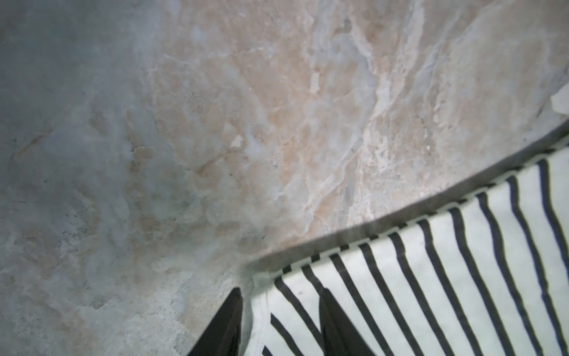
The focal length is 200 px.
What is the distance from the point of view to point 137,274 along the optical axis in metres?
0.127

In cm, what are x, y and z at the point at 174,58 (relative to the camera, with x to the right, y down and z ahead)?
(-5.6, -6.0, 10.5)

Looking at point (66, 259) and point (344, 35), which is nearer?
point (344, 35)

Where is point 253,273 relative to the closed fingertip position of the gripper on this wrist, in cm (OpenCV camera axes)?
(-1.8, 0.6, 3.3)

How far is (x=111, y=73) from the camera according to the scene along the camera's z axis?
106 mm

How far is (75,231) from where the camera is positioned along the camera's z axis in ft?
0.398

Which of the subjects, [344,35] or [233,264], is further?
[233,264]

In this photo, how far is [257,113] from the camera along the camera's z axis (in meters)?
0.110

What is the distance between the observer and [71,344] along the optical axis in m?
0.136

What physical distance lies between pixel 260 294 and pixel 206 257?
0.042 m

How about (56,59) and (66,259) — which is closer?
(56,59)

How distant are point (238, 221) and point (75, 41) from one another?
12.3 centimetres

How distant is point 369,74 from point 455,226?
10.1 cm

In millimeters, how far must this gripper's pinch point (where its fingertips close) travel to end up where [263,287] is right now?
39

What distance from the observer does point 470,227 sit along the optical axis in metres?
0.123

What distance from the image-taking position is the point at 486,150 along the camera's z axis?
11.5 cm

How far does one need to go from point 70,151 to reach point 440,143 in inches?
8.31

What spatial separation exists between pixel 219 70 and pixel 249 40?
0.069 ft

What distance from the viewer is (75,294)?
5.08 inches

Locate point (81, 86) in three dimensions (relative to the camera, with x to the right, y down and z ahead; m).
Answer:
(-0.108, -0.047, 0.107)

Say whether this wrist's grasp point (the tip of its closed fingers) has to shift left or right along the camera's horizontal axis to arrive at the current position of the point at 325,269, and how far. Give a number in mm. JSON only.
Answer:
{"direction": "right", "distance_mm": 28}

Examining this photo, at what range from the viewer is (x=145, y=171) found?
0.379 feet

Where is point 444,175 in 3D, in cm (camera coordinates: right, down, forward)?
(9.6, -0.2, 11.8)

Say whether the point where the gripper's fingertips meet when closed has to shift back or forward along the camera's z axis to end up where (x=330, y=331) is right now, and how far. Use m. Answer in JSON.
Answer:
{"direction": "back", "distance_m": 0.023}

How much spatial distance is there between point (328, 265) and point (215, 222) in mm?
75
